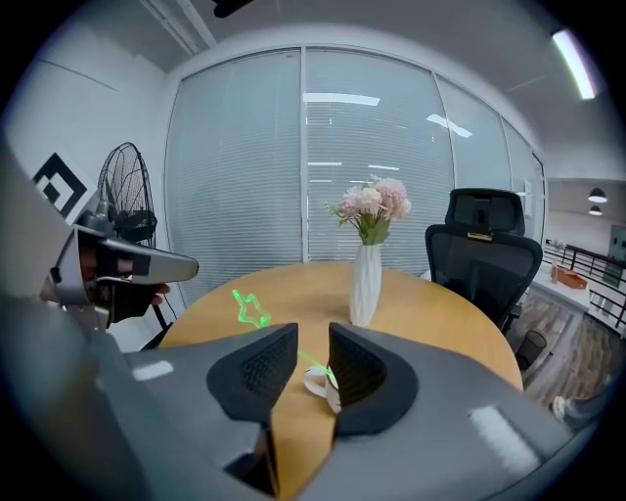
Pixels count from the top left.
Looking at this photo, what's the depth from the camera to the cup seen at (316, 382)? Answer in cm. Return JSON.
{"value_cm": 17.0}

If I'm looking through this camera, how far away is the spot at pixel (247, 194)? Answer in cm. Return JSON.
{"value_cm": 84.3}

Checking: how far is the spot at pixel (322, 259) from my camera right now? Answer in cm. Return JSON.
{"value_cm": 92.9}

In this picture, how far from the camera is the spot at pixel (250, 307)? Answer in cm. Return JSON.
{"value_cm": 43.6}

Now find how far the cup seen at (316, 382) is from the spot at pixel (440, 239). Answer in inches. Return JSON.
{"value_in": 28.9}

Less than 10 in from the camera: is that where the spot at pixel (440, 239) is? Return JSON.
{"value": false}

